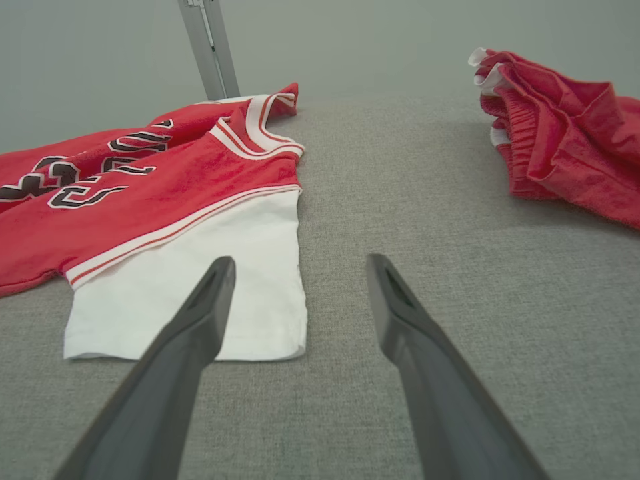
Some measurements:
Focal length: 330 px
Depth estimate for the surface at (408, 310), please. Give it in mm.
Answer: 84
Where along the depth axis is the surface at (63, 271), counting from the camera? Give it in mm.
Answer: 195
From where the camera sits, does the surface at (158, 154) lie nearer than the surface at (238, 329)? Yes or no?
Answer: No.
